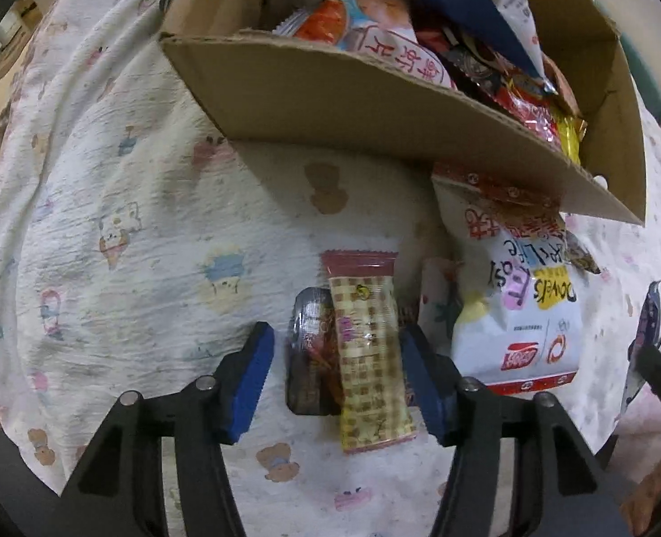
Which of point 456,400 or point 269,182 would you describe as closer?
point 456,400

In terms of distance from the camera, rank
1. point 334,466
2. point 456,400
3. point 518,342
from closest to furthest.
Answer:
point 456,400, point 518,342, point 334,466

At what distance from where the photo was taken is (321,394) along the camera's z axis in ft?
0.397

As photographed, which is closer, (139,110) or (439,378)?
(439,378)

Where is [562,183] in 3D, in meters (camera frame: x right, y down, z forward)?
(0.105, -0.038, 0.088)

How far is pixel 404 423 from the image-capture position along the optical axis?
116mm

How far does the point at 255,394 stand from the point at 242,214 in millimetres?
78

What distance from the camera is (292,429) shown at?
0.116 metres

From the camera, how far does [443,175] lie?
12.8 centimetres

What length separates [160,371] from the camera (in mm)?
104

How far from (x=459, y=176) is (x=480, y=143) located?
5.6 cm

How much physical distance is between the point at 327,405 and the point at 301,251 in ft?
0.244

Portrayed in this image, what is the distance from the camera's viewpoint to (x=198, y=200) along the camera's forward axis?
11.6cm

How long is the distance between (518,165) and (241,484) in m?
0.200

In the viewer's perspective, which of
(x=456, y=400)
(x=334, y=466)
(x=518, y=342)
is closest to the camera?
(x=456, y=400)

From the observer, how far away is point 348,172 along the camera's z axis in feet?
0.438

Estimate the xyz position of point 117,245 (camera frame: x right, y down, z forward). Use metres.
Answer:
(-0.103, -0.010, 0.103)

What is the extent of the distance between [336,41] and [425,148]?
0.056m

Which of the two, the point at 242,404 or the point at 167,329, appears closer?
the point at 242,404

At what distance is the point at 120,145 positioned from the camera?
0.106 m

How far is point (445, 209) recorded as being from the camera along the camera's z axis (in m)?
0.128

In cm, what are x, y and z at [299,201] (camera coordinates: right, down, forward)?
(-1.5, -3.1, 12.7)

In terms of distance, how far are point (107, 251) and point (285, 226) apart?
0.301 feet
